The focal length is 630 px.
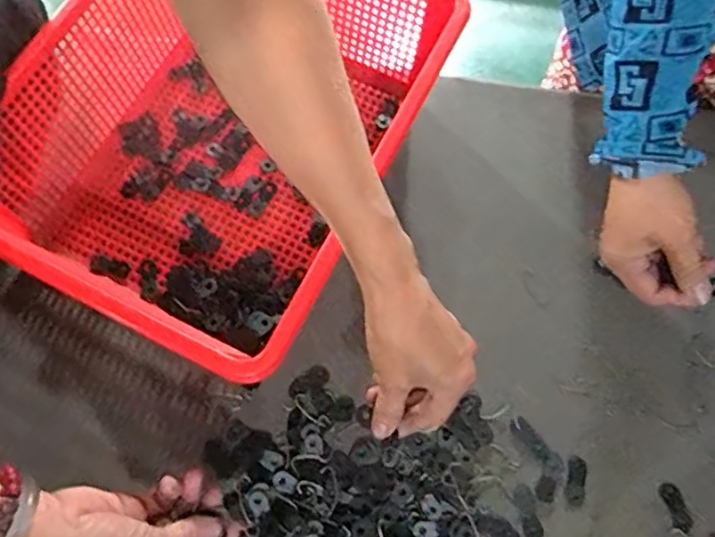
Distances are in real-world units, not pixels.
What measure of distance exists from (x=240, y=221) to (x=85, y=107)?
21.3cm

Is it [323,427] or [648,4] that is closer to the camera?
[648,4]

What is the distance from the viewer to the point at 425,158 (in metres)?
0.63

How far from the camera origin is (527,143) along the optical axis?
0.63 metres

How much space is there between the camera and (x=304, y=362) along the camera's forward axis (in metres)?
0.56

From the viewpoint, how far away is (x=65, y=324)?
1.821ft

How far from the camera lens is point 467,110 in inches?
25.33

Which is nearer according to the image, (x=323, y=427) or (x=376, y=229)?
(x=376, y=229)

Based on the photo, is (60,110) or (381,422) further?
(60,110)

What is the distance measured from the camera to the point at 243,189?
60.1 cm

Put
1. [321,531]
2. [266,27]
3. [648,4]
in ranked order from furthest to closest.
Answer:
1. [321,531]
2. [648,4]
3. [266,27]

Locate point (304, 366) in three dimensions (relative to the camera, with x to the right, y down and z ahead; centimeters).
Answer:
(-4.8, 8.7, 55.7)

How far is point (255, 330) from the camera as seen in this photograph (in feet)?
1.80

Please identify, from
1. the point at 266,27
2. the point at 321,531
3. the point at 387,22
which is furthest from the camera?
the point at 387,22

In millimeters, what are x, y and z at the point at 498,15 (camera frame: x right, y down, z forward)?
(329, -592, 1464)

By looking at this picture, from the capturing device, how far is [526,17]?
145.8 centimetres

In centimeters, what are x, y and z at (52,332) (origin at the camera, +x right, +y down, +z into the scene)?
(-27.1, 5.7, 55.1)

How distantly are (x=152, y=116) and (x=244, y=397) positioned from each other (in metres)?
0.30

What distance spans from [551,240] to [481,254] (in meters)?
0.07

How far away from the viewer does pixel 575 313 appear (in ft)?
1.90

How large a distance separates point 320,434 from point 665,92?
1.201 ft

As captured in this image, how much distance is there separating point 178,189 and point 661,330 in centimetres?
46.7

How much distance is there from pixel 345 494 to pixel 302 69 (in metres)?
0.34
